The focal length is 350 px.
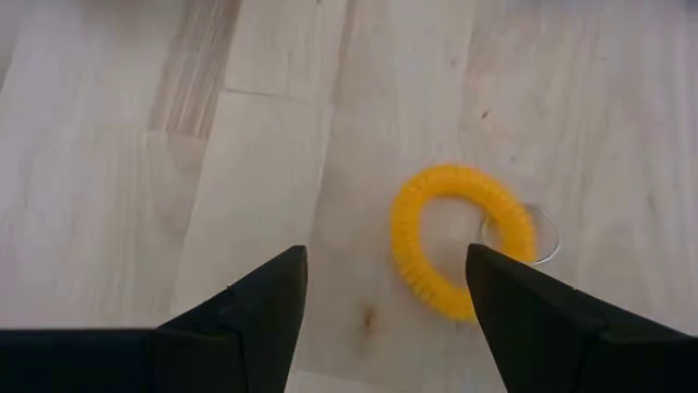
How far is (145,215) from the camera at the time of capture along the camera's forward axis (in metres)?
0.14

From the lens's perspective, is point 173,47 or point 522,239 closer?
point 522,239

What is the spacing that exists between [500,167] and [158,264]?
136 mm

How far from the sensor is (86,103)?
0.486 ft

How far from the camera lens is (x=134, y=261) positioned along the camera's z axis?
0.14 meters

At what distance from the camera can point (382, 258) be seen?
13.0 cm

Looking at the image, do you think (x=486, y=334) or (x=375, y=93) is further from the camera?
(x=375, y=93)

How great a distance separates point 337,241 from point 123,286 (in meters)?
0.09

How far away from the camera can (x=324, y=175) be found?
13.6 cm

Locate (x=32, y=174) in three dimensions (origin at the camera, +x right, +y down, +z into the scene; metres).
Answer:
(-0.133, -0.010, 0.146)

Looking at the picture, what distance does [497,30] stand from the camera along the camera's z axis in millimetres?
139

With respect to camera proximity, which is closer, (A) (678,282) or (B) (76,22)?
(A) (678,282)

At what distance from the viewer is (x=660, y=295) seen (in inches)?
4.77

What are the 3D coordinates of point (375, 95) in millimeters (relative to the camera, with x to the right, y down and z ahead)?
(10, -40, 139)

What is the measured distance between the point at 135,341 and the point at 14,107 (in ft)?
0.58

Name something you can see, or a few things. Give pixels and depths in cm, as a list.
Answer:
- orange-yellow spring keychain (449, 239): 12.9 cm

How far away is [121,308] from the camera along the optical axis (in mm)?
135

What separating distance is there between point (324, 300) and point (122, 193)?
0.09 metres
